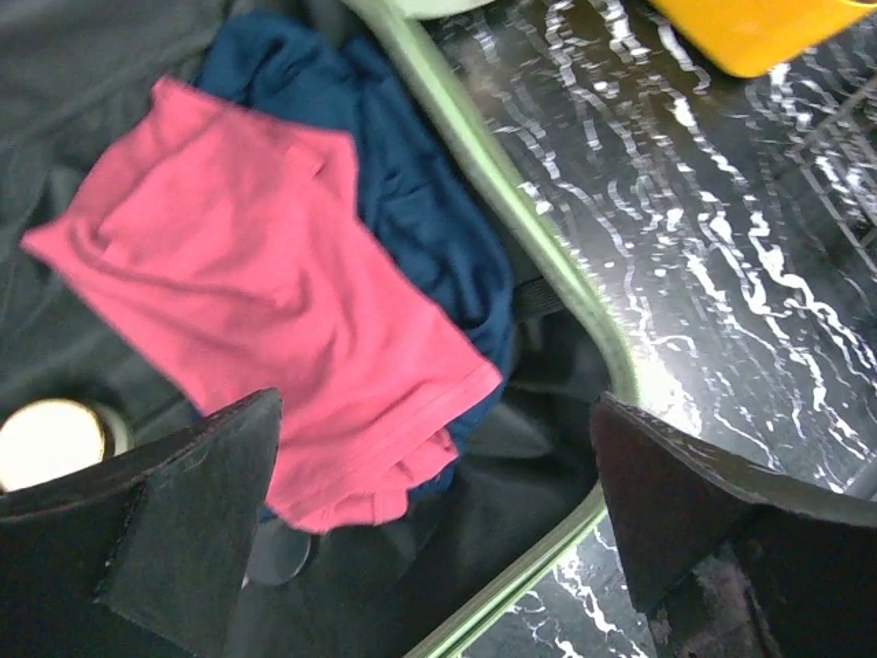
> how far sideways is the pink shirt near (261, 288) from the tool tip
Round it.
left 4 inches
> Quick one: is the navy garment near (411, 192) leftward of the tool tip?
yes
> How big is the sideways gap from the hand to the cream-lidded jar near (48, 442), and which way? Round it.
left 9 inches
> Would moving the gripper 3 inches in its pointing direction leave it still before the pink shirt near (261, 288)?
yes
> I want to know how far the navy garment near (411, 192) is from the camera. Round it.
about 13 inches
